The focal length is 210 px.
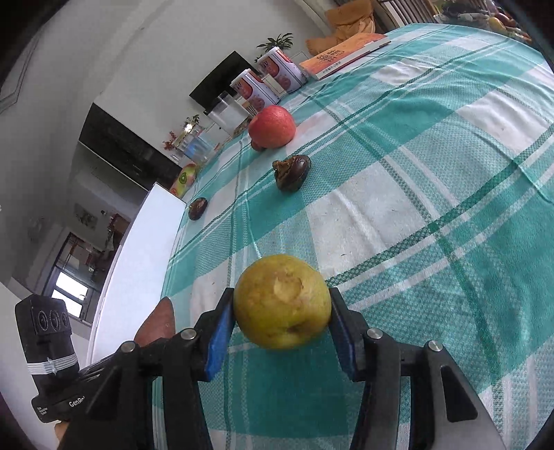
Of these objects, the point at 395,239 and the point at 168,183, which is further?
the point at 168,183

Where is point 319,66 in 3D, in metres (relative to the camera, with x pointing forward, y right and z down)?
(0.346, 0.084, -0.372)

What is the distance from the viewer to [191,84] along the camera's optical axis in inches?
82.89

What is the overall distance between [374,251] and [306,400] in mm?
100

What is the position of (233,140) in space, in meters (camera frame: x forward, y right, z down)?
(0.502, -0.121, -0.254)

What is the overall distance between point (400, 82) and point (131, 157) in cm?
361.9

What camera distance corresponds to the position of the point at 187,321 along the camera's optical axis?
22.6 cm

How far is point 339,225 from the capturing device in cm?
15.1

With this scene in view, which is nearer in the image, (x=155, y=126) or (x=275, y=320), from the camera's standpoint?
(x=275, y=320)

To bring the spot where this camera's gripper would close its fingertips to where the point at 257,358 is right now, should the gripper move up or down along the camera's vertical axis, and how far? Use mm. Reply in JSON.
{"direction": "down", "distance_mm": 50}

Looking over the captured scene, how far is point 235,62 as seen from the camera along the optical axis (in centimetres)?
195.0

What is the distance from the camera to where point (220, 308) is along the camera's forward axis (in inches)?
3.75

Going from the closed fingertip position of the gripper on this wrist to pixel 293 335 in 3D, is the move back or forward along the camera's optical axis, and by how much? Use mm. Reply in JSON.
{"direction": "back", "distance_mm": 38}

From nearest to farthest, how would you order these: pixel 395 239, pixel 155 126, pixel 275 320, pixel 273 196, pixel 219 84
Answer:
pixel 275 320 → pixel 395 239 → pixel 273 196 → pixel 219 84 → pixel 155 126

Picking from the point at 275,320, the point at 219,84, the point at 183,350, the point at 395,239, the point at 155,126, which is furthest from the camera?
the point at 155,126

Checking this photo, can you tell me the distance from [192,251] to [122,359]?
0.27 m

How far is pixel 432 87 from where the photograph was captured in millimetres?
141

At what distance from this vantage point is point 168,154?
2.72m

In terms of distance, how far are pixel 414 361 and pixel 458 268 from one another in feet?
0.18

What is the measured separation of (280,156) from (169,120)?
121.97 inches

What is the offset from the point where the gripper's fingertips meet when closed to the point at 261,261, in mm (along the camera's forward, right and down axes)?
(-23, -11, -25)

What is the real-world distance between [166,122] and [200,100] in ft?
2.03

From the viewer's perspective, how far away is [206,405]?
139mm

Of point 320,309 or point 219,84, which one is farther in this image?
point 219,84

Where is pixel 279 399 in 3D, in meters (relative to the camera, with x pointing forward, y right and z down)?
(0.108, -0.001, 0.103)

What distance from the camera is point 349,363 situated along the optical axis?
66 mm

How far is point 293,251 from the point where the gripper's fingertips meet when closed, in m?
0.05
